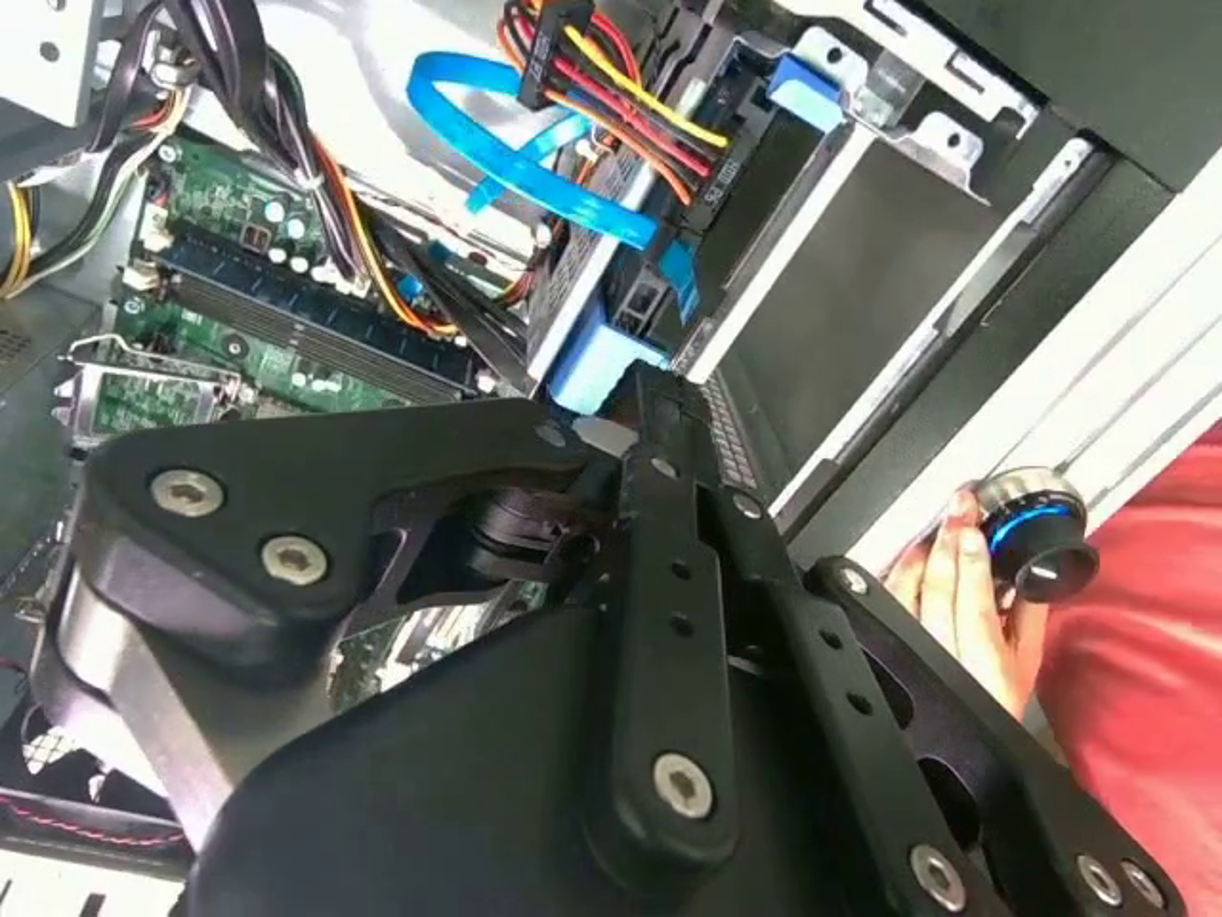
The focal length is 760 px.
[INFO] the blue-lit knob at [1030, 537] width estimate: 54 millimetres
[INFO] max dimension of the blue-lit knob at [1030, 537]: 76 millimetres
